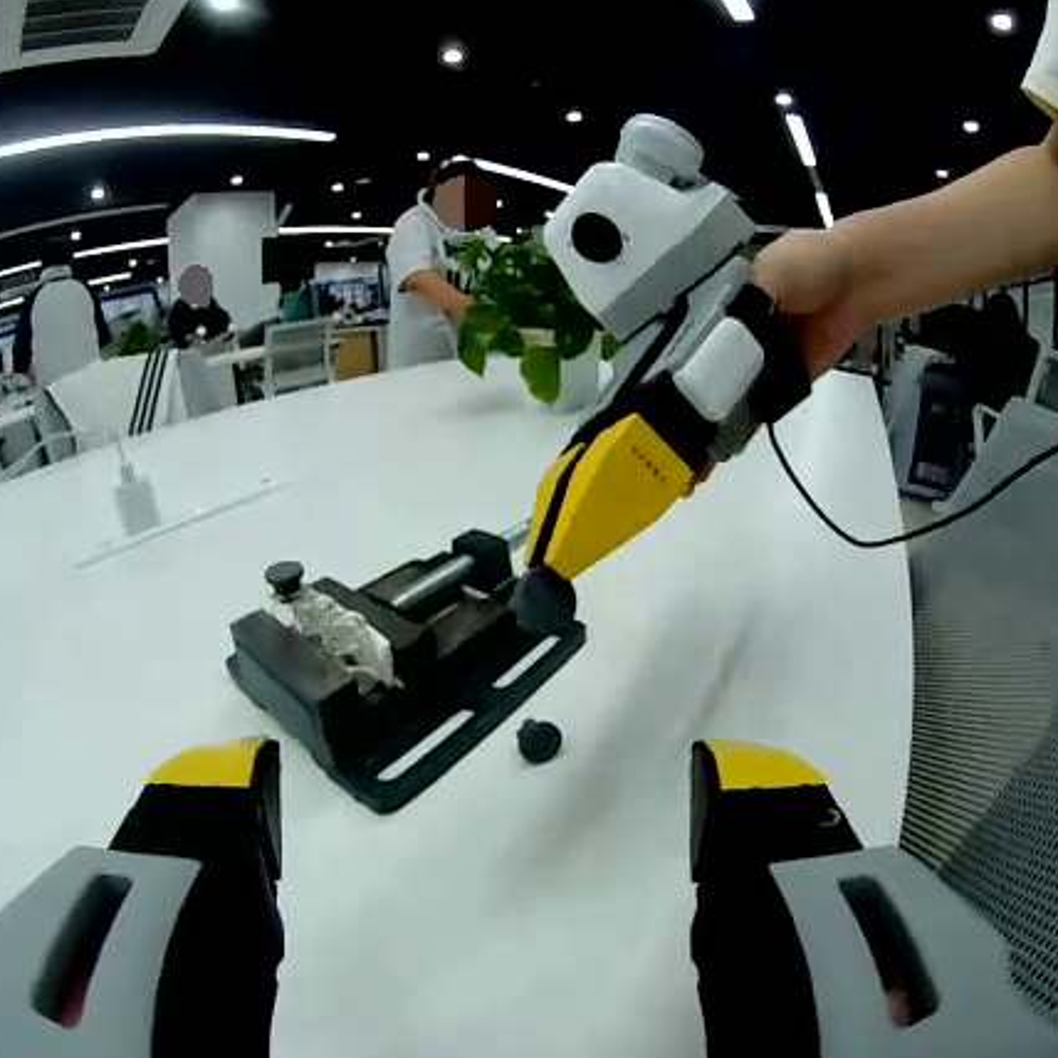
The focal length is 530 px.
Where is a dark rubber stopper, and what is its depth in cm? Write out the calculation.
Pixel: (542, 601)
Opposite edges: (543, 567), (543, 634)
Apparent size = 634 - 567 = 67 px
Physical size: about 1.8 cm
Distance from the camera = focal length * physical size / apparent size = 530 * 1.8 / 67 = 14.2 cm
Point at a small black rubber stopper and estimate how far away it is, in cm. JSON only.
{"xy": [537, 737], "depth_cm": 19.9}
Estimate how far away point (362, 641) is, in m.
0.21
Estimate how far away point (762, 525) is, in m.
0.39
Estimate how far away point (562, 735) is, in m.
0.20
